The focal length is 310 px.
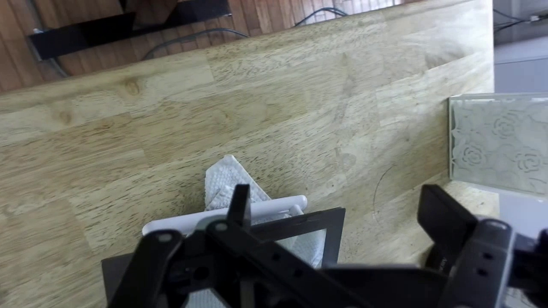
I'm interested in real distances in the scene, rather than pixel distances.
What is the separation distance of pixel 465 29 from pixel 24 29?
3.759 feet

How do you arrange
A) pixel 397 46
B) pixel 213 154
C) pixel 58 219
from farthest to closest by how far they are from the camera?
pixel 397 46 > pixel 213 154 > pixel 58 219

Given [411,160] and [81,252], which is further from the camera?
[411,160]

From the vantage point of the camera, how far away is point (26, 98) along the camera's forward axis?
0.943 feet

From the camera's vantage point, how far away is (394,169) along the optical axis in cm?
52.6

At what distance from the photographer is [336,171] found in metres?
0.47

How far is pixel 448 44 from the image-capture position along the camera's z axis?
0.54 metres

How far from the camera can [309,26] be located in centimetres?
41.6

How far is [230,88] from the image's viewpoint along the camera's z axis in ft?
1.23

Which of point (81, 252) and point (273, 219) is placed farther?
point (273, 219)

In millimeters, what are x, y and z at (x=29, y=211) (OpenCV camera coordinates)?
(-235, 53, 301)

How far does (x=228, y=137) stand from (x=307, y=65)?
145 mm

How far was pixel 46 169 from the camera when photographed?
0.992ft

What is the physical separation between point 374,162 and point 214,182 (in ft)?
0.87

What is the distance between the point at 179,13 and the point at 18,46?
1.597 feet

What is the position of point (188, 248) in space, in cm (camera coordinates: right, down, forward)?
(-3.1, 3.3, 11.1)

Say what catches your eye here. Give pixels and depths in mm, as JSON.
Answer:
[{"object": "handle", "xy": [280, 205], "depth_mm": 398}]

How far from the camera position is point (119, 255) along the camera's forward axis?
0.34m
